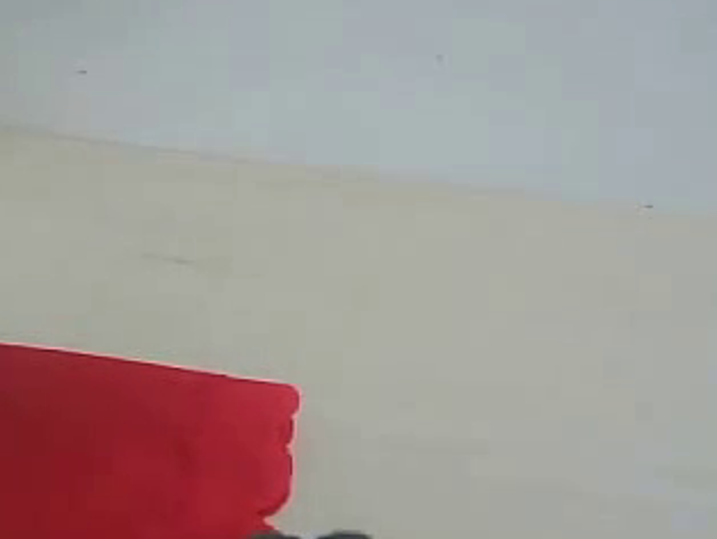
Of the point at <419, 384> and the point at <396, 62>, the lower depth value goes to the point at <419, 384>.
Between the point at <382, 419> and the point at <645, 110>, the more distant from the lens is the point at <645, 110>.
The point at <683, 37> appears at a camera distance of 65.7 centimeters.
